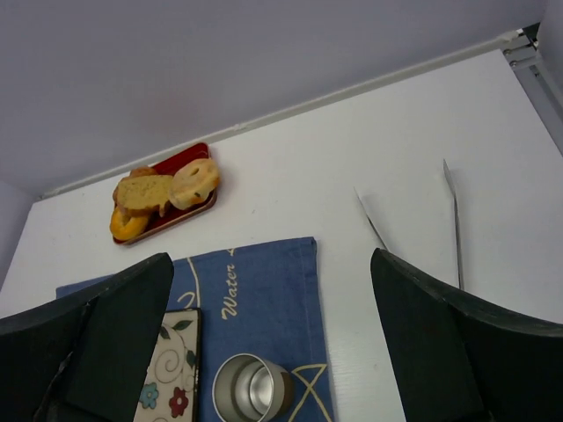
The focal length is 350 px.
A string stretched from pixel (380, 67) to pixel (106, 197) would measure 63.9 centimetres.
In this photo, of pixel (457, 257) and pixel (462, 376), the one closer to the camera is pixel (462, 376).
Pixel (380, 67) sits 62.5 centimetres from the camera.
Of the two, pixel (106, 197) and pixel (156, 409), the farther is pixel (106, 197).
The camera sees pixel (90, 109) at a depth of 68.8 centimetres.
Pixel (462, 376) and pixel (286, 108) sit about 67.0 centimetres from each other.
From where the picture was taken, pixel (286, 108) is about 69.6 centimetres away.
